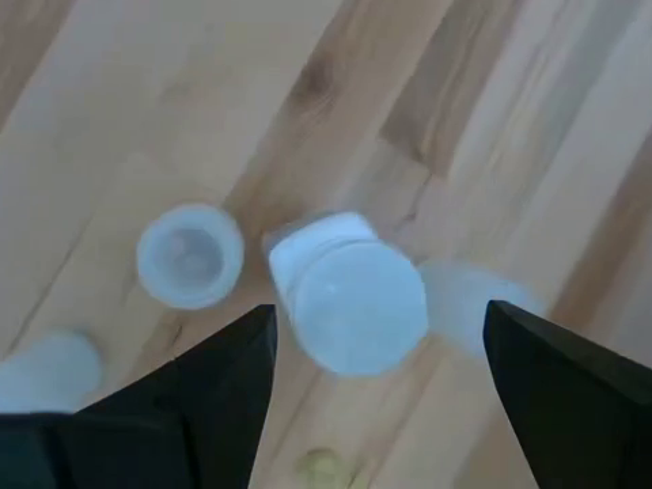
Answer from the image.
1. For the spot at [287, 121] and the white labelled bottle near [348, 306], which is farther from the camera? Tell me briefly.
It's the spot at [287, 121].
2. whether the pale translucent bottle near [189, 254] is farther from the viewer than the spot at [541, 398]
yes
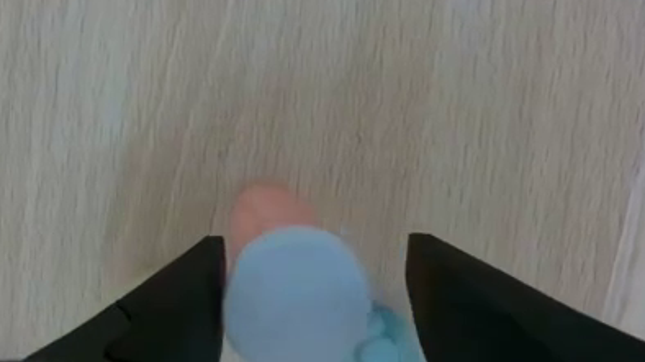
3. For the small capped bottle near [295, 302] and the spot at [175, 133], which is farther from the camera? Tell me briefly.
It's the spot at [175, 133].
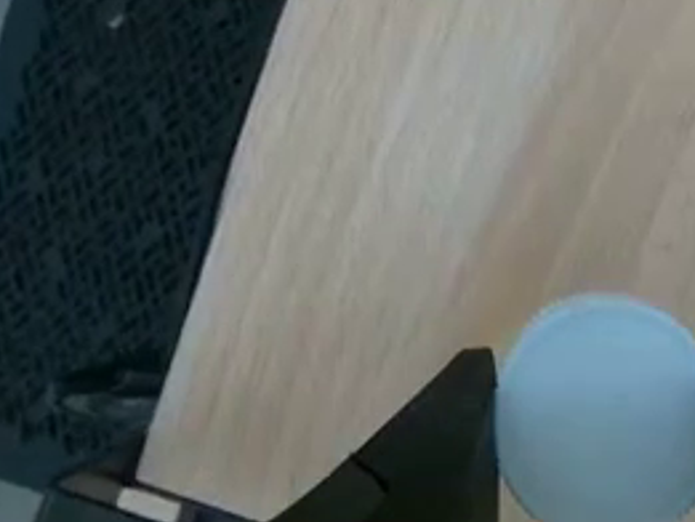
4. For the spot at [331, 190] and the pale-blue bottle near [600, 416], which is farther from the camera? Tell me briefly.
It's the spot at [331, 190].
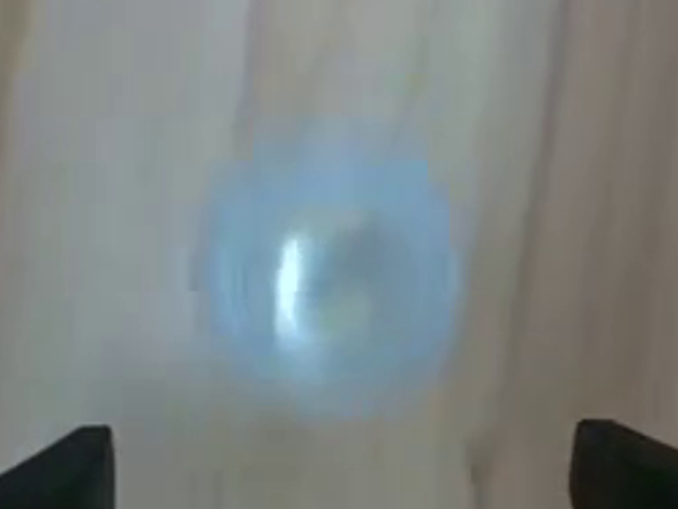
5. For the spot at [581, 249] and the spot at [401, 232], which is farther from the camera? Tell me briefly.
It's the spot at [581, 249].
